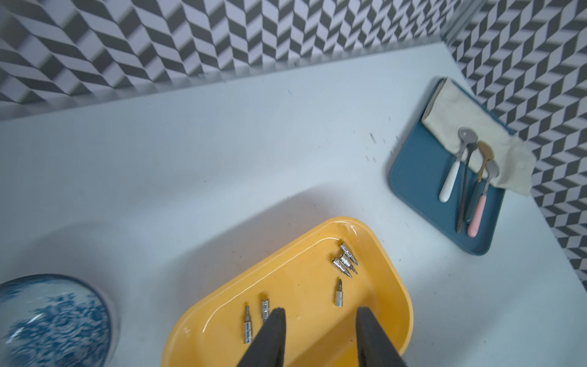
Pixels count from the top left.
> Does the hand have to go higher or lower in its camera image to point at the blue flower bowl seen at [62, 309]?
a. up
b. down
b
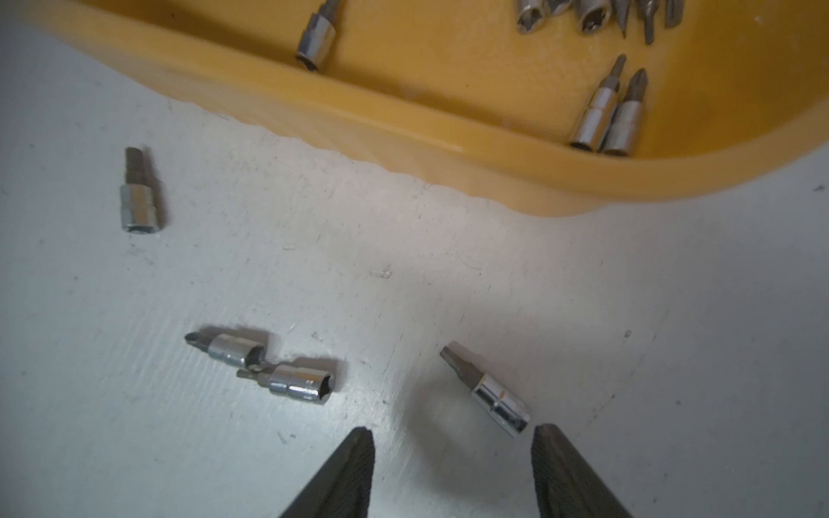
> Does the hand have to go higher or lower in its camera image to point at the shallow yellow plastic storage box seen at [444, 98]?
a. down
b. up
b
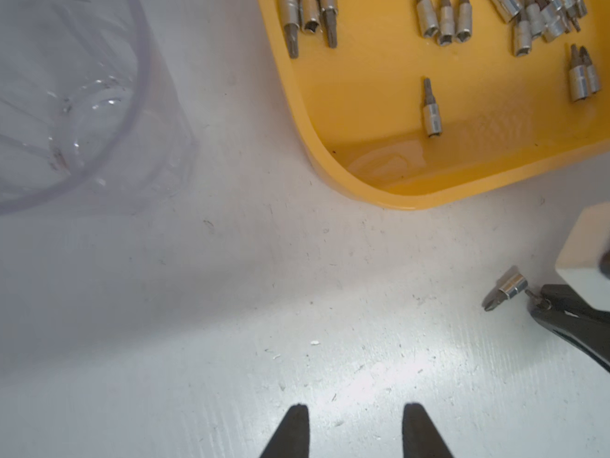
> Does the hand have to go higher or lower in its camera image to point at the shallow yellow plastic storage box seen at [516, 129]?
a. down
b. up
b
